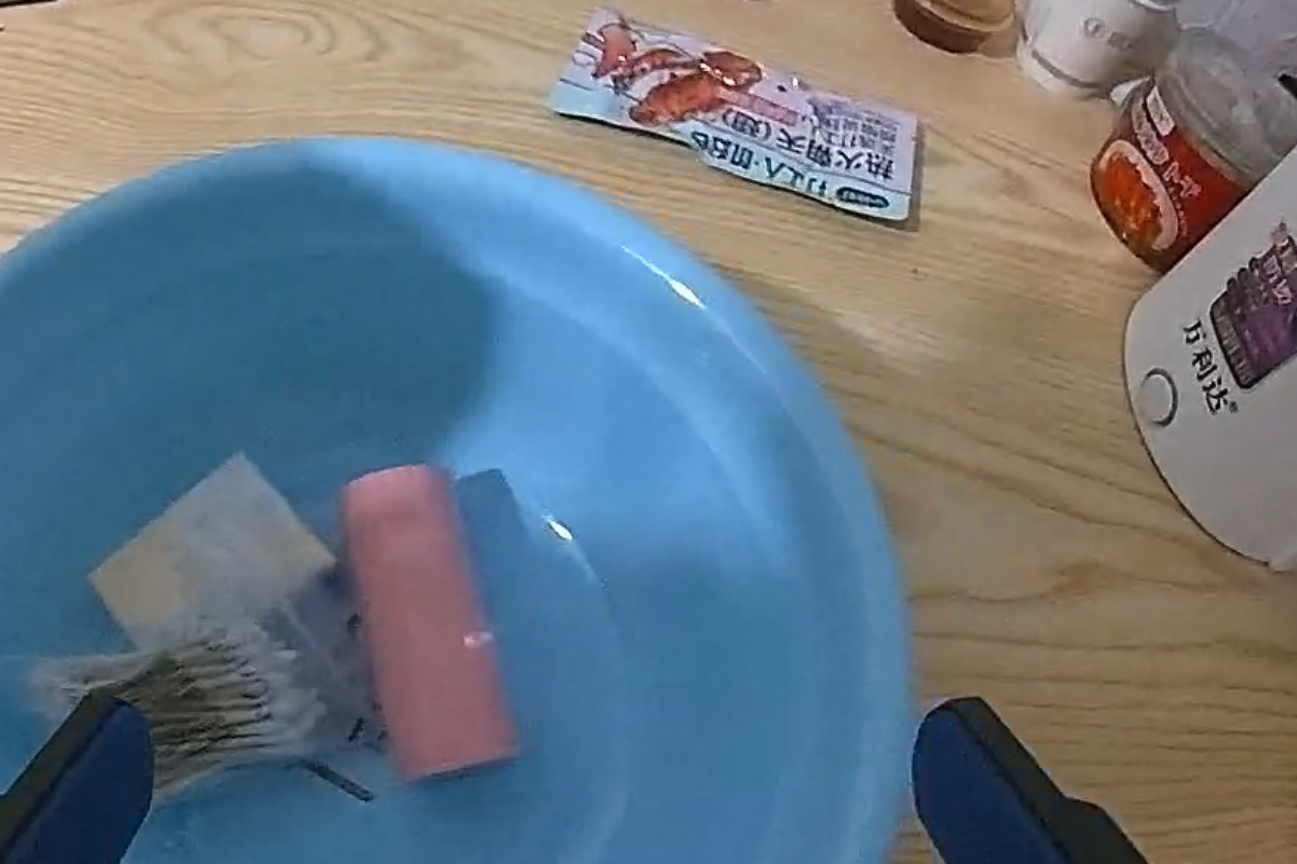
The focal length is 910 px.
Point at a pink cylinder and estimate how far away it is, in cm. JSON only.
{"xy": [426, 626], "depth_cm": 23.6}
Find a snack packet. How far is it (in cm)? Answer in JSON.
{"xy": [737, 107], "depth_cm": 34.5}
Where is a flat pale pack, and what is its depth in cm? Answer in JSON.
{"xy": [206, 551], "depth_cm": 23.9}
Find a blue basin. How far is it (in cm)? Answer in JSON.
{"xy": [234, 306], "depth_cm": 25.3}
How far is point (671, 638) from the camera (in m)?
0.24
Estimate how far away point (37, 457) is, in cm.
24.0
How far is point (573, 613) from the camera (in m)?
0.25
